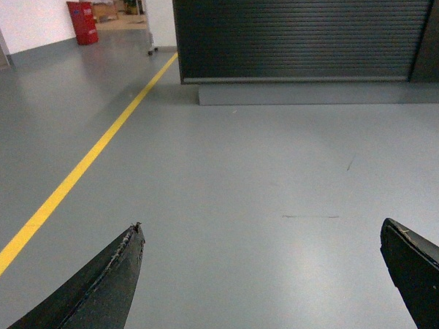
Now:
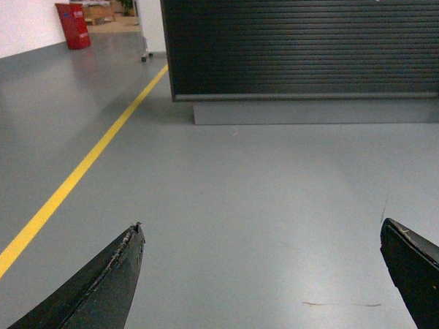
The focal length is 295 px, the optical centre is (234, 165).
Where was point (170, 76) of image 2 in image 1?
[179, 62]
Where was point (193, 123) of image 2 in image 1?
[198, 103]
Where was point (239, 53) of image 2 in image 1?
[238, 42]
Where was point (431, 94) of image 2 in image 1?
[400, 78]
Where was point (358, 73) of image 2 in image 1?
[339, 59]
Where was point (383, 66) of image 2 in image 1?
[360, 54]
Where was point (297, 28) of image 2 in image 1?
[287, 21]
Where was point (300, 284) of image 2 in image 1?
[285, 208]
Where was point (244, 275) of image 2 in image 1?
[243, 203]
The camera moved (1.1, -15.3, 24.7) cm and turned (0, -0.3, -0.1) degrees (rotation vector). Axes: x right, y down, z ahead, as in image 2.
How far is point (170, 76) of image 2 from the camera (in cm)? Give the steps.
Match in image 1: (179, 62)
Lens distortion: small
Corrected for the turn = (179, 62) rotated by (0, 0.3, 0.1) degrees = (181, 62)
Shift in y = 62 - 76 = -14 px
Pixels from centre = 62 - 165 = -103 px
Depth = (focal length * move down - pixels from centre * move ahead) / shift = (295 * (-15.3) - (-103) * 24.7) / (-14) = (-4513.5 - (-2544.1)) / (-14) = -1969.4 / (-14) = 140.7 cm
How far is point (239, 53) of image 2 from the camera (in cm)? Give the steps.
Match in image 1: (238, 42)
Lens distortion: small
Corrected for the turn = (238, 42) rotated by (0, 0.3, 0.1) degrees = (240, 42)
Shift in y = 42 - 53 = -11 px
Pixels from centre = 42 - 165 = -123 px
Depth = (focal length * move down - pixels from centre * move ahead) / shift = (295 * (-15.3) - (-123) * 24.7) / (-11) = (-4513.5 - (-3038.1)) / (-11) = -1475.4 / (-11) = 134.1 cm
